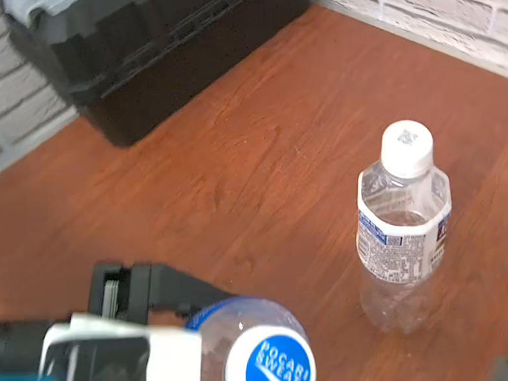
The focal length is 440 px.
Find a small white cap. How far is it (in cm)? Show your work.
Position in the image: (406, 145)
Edge pixels: (406, 179), (408, 120)
Size in pixels = sqrt((408 - 406)^2 + (179 - 120)^2) = 59 px
True size ≈ 3.8 cm
Distance = focal length * true size / size in pixels = 440 * 3.8 / 59 = 28.3 cm
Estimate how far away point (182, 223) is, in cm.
48.8
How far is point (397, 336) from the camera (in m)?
0.375
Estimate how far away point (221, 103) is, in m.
0.582
